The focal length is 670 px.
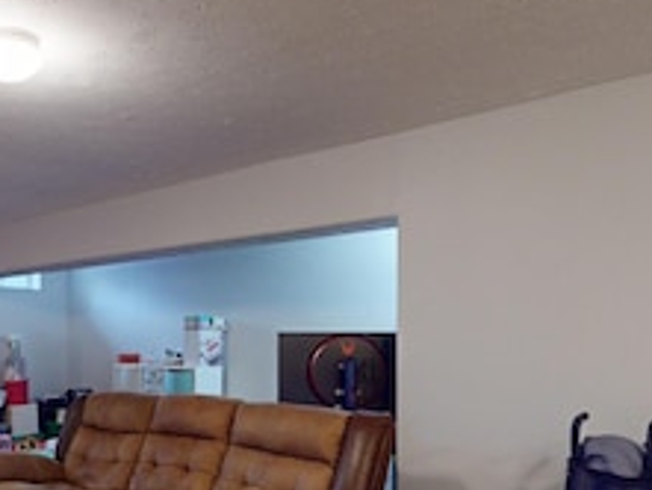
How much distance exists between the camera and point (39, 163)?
3.54 m

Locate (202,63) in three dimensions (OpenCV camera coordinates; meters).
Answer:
(-0.48, -0.65, 2.54)

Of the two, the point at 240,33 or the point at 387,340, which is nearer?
the point at 240,33

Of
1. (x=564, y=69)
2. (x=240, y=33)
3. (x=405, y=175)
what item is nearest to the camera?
(x=240, y=33)

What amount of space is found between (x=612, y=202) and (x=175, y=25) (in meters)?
1.88

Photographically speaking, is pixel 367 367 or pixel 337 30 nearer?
pixel 337 30

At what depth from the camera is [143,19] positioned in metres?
2.15

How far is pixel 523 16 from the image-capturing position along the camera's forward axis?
250cm

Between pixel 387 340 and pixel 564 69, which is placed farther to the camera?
pixel 387 340

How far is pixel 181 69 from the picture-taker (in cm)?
257

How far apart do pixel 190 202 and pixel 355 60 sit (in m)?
1.77

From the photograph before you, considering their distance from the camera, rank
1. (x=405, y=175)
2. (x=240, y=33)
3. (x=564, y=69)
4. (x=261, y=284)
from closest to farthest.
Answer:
1. (x=240, y=33)
2. (x=564, y=69)
3. (x=405, y=175)
4. (x=261, y=284)

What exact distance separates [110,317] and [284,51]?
5.10m

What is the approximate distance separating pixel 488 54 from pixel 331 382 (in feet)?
5.75

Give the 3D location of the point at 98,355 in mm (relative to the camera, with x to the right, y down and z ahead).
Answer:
(-2476, 1189, 6955)

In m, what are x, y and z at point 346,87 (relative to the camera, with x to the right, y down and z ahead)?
(0.02, -0.60, 2.91)

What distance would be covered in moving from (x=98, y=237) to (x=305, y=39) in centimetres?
261

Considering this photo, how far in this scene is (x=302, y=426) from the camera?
10.5ft

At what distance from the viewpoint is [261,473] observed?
3.18 metres

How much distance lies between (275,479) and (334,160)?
1.63 meters

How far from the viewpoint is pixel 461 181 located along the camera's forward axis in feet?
11.3

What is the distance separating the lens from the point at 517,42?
2.70m

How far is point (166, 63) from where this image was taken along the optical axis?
2.50m
